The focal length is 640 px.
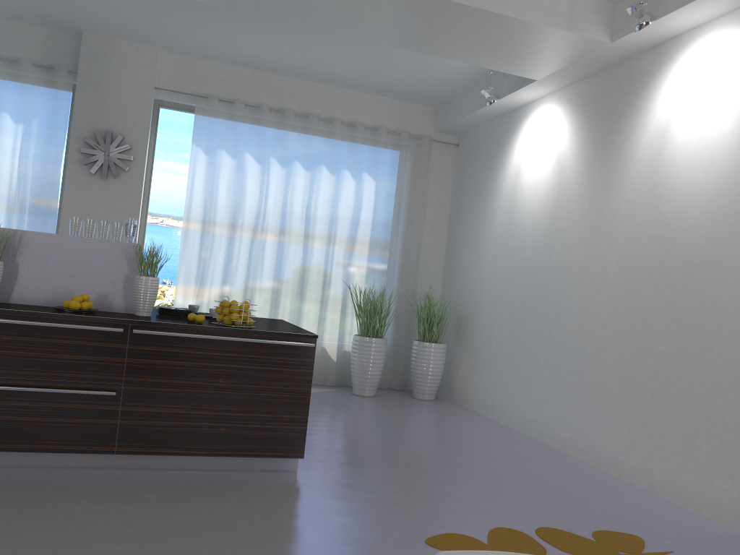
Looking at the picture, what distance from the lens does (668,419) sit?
4.27 metres

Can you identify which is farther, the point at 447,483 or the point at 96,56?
the point at 96,56

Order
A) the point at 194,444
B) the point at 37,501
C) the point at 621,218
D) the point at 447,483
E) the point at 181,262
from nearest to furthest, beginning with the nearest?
the point at 37,501
the point at 194,444
the point at 447,483
the point at 621,218
the point at 181,262

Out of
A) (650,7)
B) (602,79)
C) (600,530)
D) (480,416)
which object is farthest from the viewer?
(480,416)

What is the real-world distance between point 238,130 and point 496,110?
281 cm

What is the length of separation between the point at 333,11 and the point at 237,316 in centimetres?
245

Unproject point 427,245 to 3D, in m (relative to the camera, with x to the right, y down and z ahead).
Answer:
(0.71, -0.40, 7.94)

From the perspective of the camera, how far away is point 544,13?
463 cm

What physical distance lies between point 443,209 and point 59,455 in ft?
18.0

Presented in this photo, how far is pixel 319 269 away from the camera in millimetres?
7425

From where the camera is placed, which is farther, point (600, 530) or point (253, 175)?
point (253, 175)

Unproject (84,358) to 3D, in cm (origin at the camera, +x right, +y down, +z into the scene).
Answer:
(-158, 45, 355)

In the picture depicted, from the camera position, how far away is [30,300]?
388cm

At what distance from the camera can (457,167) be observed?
26.0 ft

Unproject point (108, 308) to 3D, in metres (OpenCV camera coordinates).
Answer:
(-1.64, 0.19, 4.02)

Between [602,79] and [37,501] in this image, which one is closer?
[37,501]

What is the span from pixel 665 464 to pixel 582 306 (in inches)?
57.2

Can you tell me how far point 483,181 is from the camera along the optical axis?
7.21m

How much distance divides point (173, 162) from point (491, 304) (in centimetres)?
382

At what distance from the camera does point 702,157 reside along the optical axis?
13.9ft

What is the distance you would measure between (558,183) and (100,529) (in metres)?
4.60

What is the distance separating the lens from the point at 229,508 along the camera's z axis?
10.5 feet

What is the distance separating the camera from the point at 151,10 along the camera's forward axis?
5874mm
